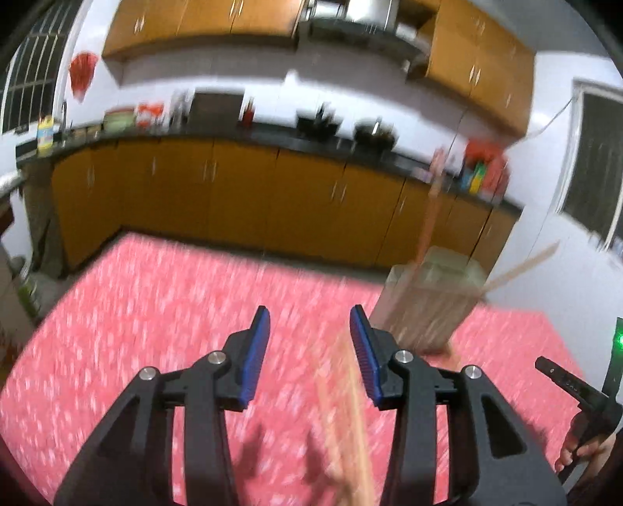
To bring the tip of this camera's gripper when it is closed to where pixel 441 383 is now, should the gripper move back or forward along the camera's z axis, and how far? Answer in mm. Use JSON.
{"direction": "back", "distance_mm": 64}

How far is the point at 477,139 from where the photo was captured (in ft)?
5.313

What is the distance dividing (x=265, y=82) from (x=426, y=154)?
4.660 ft

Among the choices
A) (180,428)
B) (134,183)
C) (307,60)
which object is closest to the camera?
(180,428)

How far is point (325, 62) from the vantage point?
1364 mm

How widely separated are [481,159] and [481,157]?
2.7 centimetres

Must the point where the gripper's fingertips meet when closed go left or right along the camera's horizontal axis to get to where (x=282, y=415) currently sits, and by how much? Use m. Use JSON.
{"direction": "left", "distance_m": 0.029}

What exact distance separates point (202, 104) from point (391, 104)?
146.0cm

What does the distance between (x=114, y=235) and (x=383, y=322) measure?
73.20 inches

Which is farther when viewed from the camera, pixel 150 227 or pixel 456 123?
pixel 456 123

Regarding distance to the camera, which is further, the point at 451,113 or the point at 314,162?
the point at 451,113

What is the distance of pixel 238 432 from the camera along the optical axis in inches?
7.14

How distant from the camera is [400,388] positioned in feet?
0.218

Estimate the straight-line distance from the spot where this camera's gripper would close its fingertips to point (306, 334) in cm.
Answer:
20.5

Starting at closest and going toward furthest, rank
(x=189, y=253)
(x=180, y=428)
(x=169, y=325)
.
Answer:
(x=180, y=428), (x=169, y=325), (x=189, y=253)

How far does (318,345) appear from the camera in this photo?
309mm

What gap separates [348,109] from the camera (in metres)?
1.557

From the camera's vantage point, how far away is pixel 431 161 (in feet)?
5.770

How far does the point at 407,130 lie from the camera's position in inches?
64.31

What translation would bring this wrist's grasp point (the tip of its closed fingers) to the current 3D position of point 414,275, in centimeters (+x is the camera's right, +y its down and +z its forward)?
(10.9, -1.3, 10.1)

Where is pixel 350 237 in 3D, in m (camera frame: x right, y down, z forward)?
(0.249, -0.106, 1.488)

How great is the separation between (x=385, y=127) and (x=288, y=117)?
72.1cm

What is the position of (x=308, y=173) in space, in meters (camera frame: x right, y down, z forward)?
(-0.013, -0.445, 1.277)

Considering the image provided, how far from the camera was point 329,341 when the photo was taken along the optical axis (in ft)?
1.047

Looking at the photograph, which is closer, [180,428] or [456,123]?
[180,428]

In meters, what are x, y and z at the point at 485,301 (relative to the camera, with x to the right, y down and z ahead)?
(1.555, 0.421, 1.680)

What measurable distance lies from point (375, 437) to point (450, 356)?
20.4 cm
